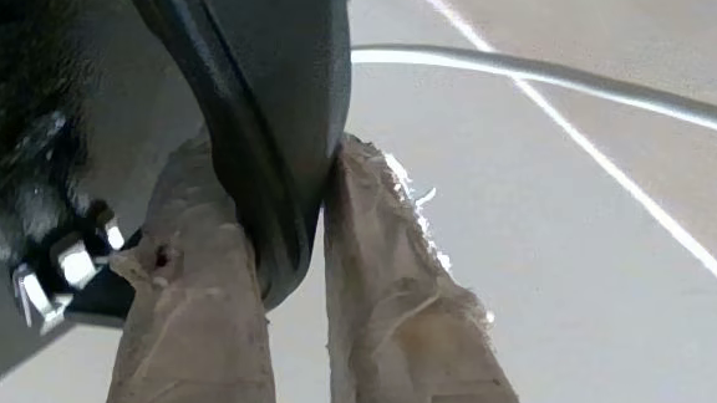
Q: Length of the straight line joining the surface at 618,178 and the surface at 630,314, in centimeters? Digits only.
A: 8.0
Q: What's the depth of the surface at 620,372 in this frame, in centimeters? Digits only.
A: 49.1
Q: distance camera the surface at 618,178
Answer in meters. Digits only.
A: 0.495
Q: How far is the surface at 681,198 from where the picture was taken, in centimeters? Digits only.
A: 45.8
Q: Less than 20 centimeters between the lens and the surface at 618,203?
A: no
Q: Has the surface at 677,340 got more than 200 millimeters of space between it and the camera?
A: yes
